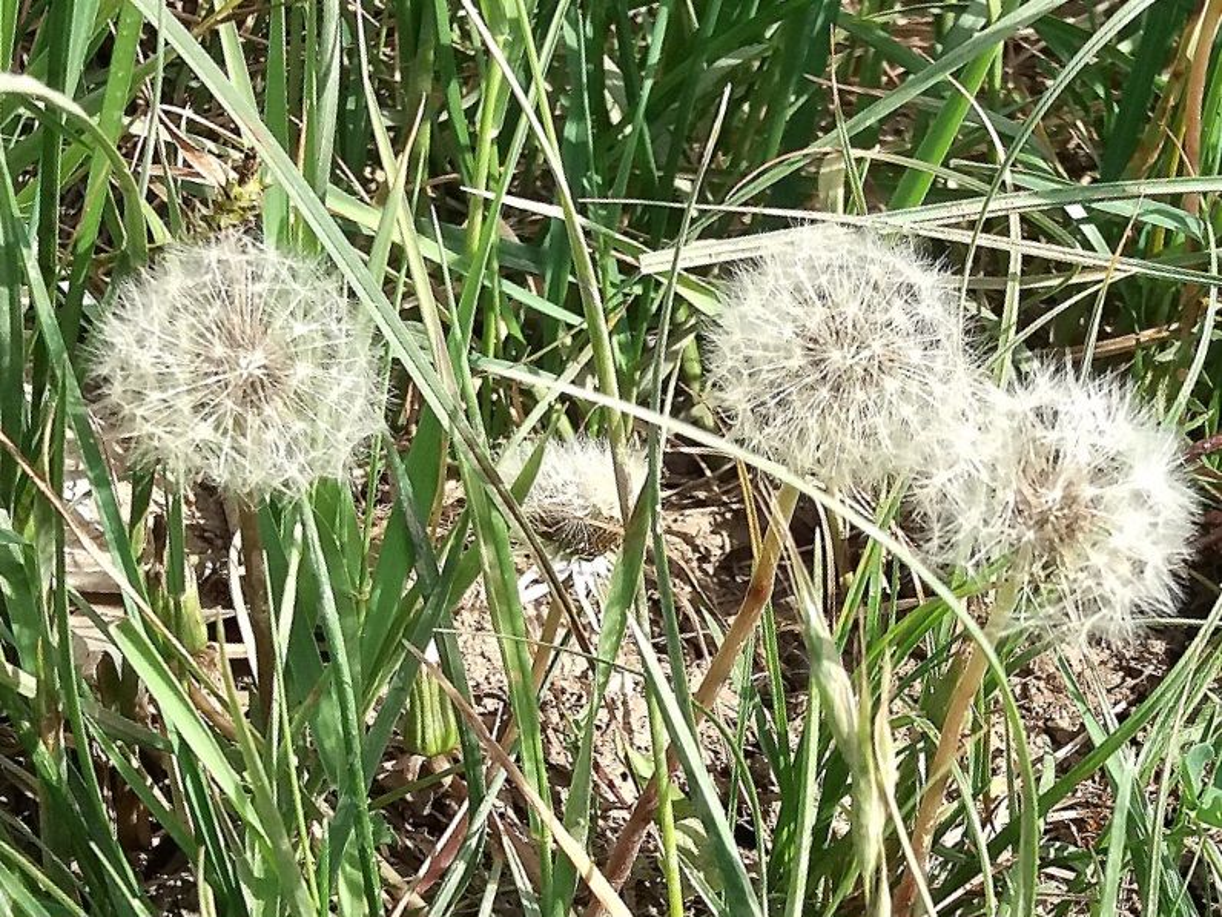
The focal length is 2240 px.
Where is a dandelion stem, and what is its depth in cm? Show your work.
Location: (708, 681)
Edge pixels: (594, 914), (797, 490)
Apparent size = sqrt((797 - 594)^2 + (914 - 490)^2) = 470 px
Physical size ≈ 7.2 cm
Depth = focal length * physical size / apparent size = 2240 * 7.2 / 470 = 34.3 cm
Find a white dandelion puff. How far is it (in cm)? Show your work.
Location: (237, 369)
Edge pixels: (95, 326), (381, 412)
Apparent size = sqrt((381 - 95)^2 + (412 - 326)^2) = 299 px
Physical size ≈ 4.3 cm
Depth = focal length * physical size / apparent size = 2240 * 4.3 / 299 = 32.2 cm
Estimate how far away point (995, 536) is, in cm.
30.8
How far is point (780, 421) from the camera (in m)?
0.33
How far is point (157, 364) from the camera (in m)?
0.32
